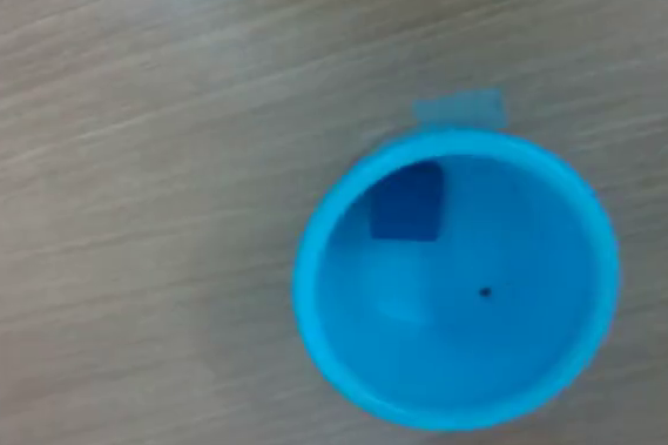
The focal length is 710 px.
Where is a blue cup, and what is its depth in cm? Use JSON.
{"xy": [454, 278], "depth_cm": 29.5}
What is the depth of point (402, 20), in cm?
26.4
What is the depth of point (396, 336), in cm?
28.3
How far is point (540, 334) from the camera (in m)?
0.253
